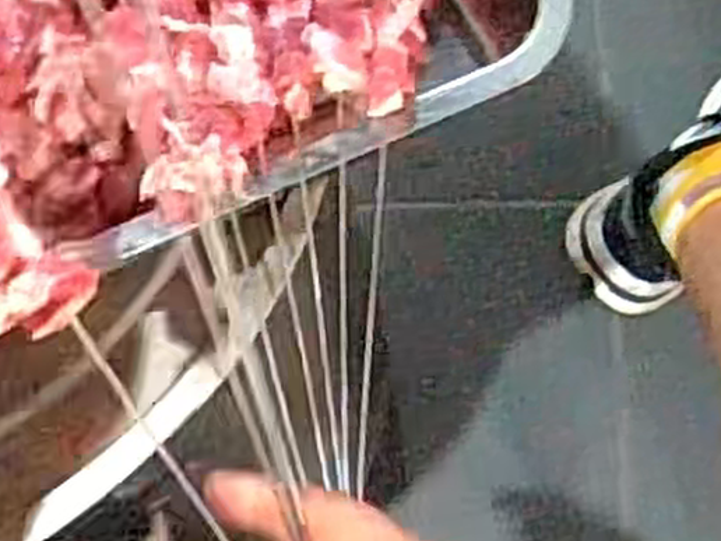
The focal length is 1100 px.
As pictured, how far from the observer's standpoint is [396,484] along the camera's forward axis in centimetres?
79.8

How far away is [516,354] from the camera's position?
81.9 centimetres

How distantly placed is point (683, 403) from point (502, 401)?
129 millimetres

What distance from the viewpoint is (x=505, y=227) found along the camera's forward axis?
837 millimetres

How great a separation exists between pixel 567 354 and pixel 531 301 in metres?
0.048

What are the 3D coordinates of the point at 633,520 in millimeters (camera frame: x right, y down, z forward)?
(191, 173, 772)

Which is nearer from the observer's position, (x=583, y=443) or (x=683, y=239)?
(x=683, y=239)

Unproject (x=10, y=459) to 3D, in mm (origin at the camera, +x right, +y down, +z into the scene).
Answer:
(-128, 69, 425)

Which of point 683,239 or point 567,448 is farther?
point 567,448

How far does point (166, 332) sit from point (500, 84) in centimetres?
15.9

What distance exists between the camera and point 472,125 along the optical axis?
2.790 feet

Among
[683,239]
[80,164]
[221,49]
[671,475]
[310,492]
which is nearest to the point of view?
[310,492]

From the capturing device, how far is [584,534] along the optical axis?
0.776 m

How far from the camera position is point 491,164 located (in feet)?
2.774

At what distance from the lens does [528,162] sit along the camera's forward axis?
2.766ft

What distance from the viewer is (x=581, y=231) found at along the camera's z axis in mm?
791

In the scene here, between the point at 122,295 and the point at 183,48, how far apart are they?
10.0 centimetres

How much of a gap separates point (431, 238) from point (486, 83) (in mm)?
446

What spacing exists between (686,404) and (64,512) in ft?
1.632

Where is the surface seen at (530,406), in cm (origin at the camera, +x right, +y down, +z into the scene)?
(12.4, 9.8, 80.6)

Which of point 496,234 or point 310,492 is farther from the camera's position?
point 496,234

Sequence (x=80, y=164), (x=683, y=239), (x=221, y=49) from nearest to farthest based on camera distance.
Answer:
(x=221, y=49)
(x=80, y=164)
(x=683, y=239)

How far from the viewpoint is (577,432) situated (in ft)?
2.607
